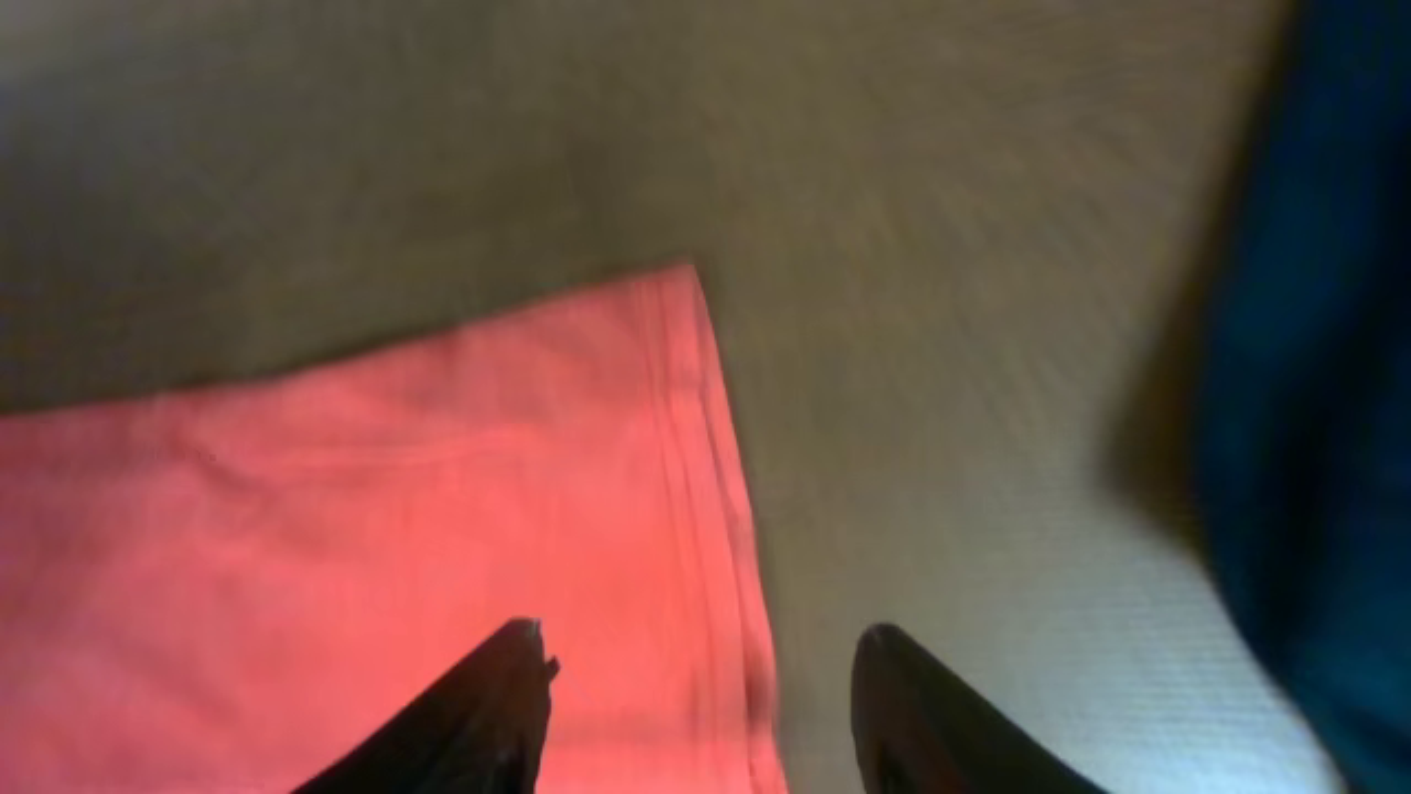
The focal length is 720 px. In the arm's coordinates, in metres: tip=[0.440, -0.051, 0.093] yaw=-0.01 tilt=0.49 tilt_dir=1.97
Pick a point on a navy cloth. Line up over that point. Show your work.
Navy cloth: pixel (1306, 378)
Spot straight below the gripper: (778, 531)
Offset right in the picture ≈ 0.115 m
Offset up in the picture ≈ 0.040 m
Picture right, in the arm's axes = (cos(yaw), sin(yaw)) = (cos(-0.01), sin(-0.01)) = (1.000, -0.010)
Picture up, in the arm's axes = (-sin(yaw), cos(yaw)) = (0.010, 1.000)
Move = offset right * picture right + offset up * picture up = 0.115 * (1.000, -0.010) + 0.040 * (0.010, 1.000) = (0.115, 0.039) m
Goal = tip + move = (0.440, -0.051) + (0.115, 0.039) = (0.555, -0.012) m
Length of the move = sqrt(0.115^2 + 0.039^2) = 0.121 m
Lined up before the move (within 0.02 m)? 0.121 >= 0.02, so no
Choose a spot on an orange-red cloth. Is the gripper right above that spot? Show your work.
Orange-red cloth: pixel (276, 539)
Spot straight below the gripper: (778, 531)
Offset right in the picture ≈ -0.162 m
Offset up in the picture ≈ -0.011 m
Picture right, in the arm's axes = (cos(yaw), sin(yaw)) = (cos(-0.01), sin(-0.01)) = (1.000, -0.010)
Picture up, in the arm's axes = (-sin(yaw), cos(yaw)) = (0.010, 1.000)
Move = offset right * picture right + offset up * picture up = -0.162 * (1.000, -0.010) + (-0.011) * (0.010, 1.000) = (-0.162, -0.009) m
Goal = tip + move = (0.440, -0.051) + (-0.162, -0.009) = (0.278, -0.060) m
Length of the move = sqrt((-0.162)^2 + (-0.009)^2) = 0.162 m
Lined up (within 0.02 m)? 0.162 >= 0.02, so no
